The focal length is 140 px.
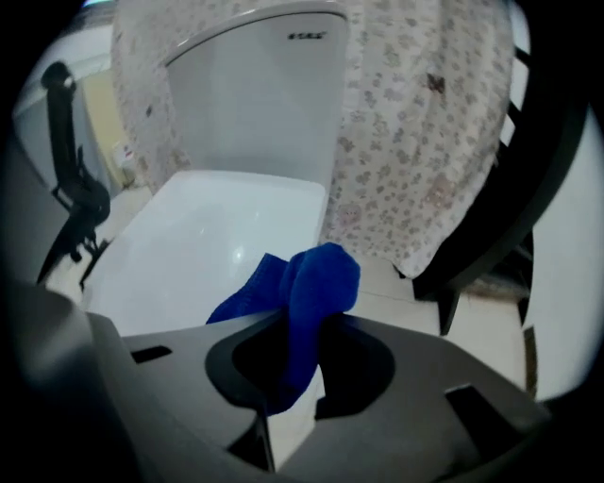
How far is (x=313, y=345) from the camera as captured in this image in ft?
0.28

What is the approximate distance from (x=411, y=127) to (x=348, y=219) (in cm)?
37.3

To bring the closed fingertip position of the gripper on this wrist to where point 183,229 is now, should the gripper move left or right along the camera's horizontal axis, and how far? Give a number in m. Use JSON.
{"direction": "left", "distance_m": 0.163}

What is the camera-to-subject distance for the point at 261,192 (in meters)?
0.20

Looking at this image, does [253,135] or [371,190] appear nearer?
[253,135]

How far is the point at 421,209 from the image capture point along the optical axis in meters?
0.45

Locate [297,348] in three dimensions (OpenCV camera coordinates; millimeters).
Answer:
(-4, 75, 85)

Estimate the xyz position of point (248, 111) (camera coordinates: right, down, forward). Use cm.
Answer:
(-8.9, -21.0, 17.8)

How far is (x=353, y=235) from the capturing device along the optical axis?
23.86 inches

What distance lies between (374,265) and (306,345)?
648mm

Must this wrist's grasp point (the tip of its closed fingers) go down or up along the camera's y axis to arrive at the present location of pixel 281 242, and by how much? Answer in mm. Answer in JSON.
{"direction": "up", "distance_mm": 50}

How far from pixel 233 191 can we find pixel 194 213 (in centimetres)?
6.9

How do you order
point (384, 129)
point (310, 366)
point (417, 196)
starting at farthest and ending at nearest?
point (417, 196)
point (384, 129)
point (310, 366)

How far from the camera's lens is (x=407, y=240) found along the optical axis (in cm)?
55.9

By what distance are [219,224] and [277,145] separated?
0.537 ft

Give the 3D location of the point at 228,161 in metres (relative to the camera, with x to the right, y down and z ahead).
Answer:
(-0.155, -0.164, 0.255)

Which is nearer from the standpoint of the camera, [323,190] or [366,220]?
[323,190]

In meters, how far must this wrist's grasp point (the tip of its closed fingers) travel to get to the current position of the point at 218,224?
0.14

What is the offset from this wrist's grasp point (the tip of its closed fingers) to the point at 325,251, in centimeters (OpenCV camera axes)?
(2.3, -4.5, 0.0)

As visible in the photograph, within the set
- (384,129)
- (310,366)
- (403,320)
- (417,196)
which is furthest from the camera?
(403,320)

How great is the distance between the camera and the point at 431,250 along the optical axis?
0.48 meters

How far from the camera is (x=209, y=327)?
6.3cm

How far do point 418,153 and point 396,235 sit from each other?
347 millimetres

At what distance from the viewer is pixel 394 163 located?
1.169 feet

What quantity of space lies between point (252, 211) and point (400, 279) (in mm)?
704

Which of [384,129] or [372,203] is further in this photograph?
[372,203]

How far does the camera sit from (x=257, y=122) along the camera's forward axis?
0.625 ft
